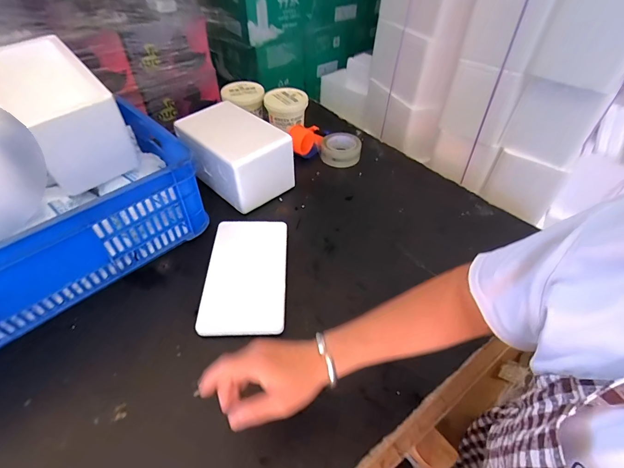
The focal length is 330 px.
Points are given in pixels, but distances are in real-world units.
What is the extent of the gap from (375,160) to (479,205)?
11.80 inches

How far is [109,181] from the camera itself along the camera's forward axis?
656mm

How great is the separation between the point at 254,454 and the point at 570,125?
95.1cm

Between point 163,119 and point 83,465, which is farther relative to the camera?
point 163,119

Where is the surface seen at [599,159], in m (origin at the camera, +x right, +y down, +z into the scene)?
(0.722, -0.186, 0.835)

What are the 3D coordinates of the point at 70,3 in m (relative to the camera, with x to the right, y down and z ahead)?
(-0.586, -0.557, 0.804)

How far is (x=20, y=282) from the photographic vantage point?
1.660ft

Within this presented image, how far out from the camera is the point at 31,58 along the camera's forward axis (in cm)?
54.7

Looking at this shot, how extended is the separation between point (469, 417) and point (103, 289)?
73.1 cm

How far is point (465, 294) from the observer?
382 mm

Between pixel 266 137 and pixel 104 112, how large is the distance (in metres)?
0.32

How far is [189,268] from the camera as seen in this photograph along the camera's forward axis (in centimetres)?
64.2

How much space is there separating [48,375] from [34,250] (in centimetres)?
19.6

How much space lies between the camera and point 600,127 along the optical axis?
2.627 feet

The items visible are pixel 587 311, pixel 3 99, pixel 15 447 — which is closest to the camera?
pixel 587 311

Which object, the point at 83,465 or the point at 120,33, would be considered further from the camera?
the point at 120,33

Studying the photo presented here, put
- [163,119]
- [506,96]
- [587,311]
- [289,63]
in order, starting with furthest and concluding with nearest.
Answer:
1. [289,63]
2. [163,119]
3. [506,96]
4. [587,311]

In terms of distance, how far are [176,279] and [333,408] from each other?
14.32 inches

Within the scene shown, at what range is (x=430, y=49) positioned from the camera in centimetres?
92.5

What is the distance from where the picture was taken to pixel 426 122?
955 mm

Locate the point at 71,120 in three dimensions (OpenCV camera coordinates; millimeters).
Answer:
(-411, -193, 567)

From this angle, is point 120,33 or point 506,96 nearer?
point 506,96

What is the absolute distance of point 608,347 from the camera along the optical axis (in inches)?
7.45
